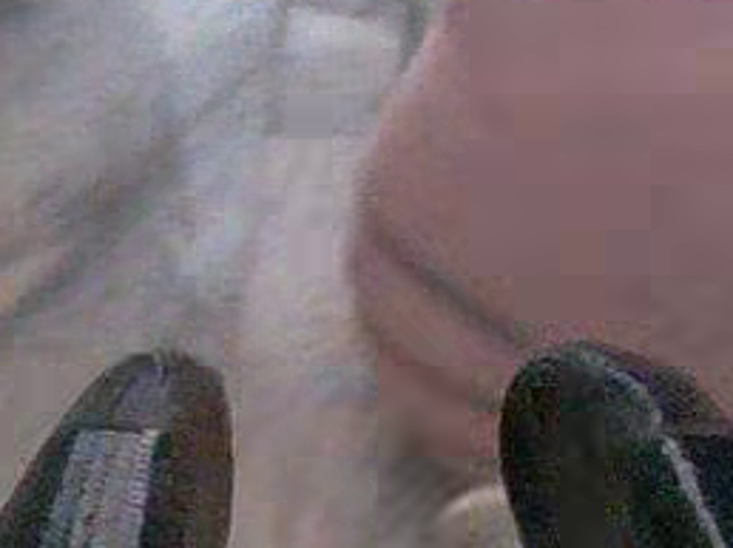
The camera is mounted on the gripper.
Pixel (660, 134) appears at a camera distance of 29.1 centimeters.
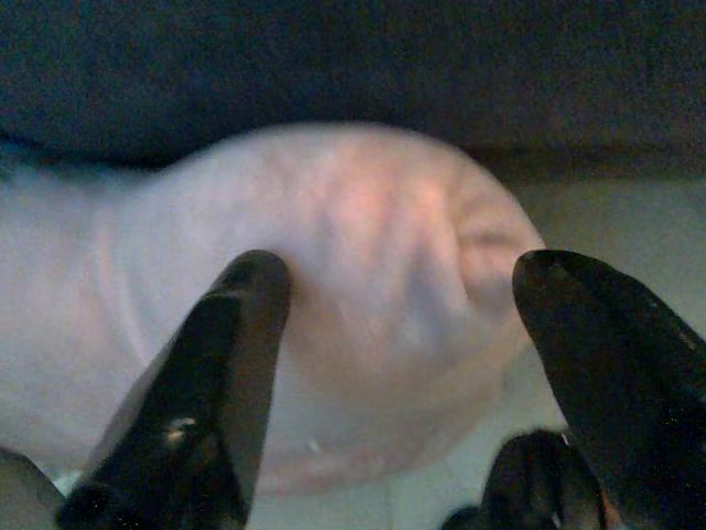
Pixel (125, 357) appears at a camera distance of 13.7 centimeters.
